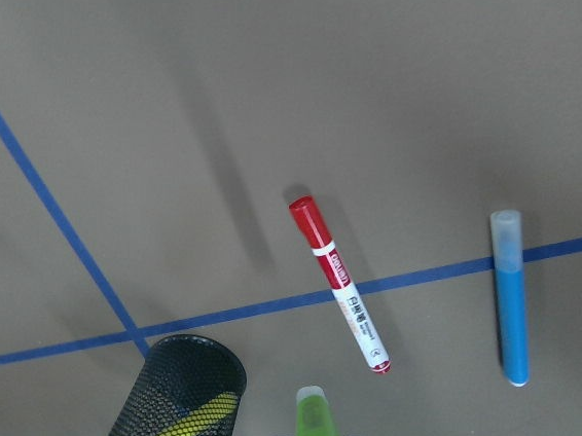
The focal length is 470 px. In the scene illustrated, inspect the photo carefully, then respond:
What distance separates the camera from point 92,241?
0.310 m

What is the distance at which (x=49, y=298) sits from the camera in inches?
13.42

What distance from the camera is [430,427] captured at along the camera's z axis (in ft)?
1.134

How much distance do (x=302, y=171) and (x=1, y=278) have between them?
23.9 centimetres

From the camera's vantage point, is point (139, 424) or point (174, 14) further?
point (139, 424)

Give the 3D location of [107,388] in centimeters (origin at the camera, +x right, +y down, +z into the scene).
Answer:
(-14.7, 13.6, 37.9)

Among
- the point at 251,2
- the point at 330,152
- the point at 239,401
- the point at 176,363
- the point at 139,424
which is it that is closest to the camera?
the point at 251,2

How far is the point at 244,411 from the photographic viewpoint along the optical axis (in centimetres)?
36.7

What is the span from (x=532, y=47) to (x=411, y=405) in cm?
24.3

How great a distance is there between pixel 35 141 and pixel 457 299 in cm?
27.1

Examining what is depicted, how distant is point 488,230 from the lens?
26.5 centimetres

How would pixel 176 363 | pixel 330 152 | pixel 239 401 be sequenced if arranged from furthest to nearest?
pixel 239 401 > pixel 176 363 > pixel 330 152

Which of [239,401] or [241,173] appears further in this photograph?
[239,401]

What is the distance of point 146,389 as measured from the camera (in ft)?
0.999

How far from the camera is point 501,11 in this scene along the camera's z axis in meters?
0.213

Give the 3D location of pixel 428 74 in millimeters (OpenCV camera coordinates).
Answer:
(66, -70, 230)

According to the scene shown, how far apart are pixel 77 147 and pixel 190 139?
0.235 feet

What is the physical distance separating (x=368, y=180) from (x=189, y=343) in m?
0.173

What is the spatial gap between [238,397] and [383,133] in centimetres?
20.9

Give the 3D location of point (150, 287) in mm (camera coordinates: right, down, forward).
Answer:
(-96, 47, 322)

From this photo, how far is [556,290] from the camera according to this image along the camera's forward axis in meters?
0.277

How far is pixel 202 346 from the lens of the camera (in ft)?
1.091

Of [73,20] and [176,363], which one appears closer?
[73,20]
